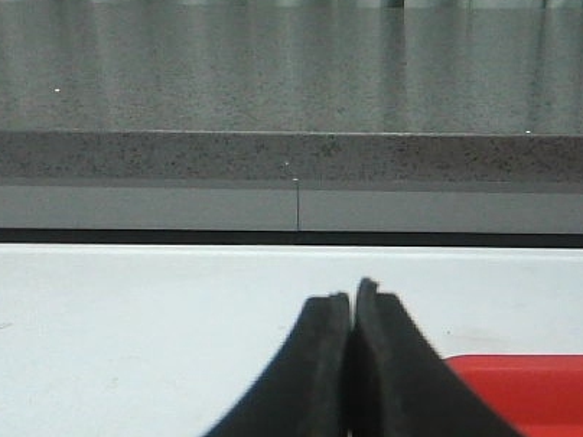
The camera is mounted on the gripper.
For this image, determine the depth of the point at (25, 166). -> 56.9 cm
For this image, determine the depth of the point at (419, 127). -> 53.9 cm
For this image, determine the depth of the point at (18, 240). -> 60.7 cm
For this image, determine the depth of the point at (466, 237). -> 57.5 cm
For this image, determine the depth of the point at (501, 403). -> 37.5 cm
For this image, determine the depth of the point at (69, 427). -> 39.9 cm
